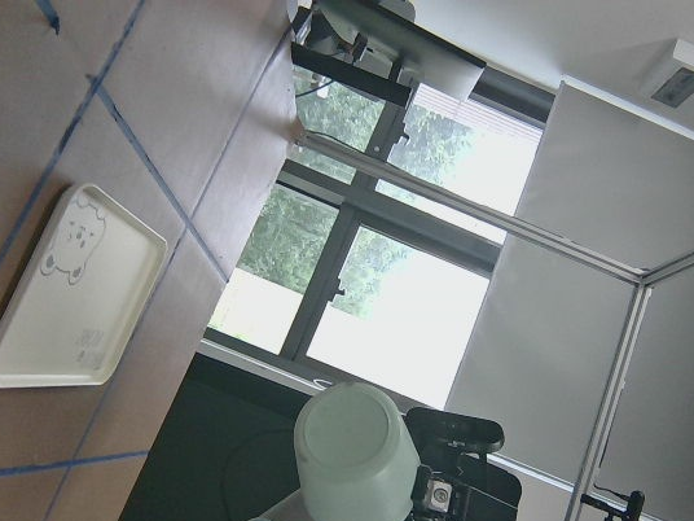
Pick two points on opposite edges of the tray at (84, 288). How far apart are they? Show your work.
Physical size ~ 22.4 cm
Edges: (38, 385), (123, 208)
Size in the image = sqrt((123 - 38)**2 + (385 - 208)**2) = 196 px
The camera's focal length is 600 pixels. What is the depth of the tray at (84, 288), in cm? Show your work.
Depth = focal length * physical size / size in the image = 600 * 22.4 / 196 = 68.6 cm
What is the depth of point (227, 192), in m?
1.10
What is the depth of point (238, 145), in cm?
106.4
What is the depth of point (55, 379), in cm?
71.6
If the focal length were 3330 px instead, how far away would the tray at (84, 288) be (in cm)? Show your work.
Depth = focal length * physical size / size in the image = 3330 * 22.4 / 196 = 380.6 cm
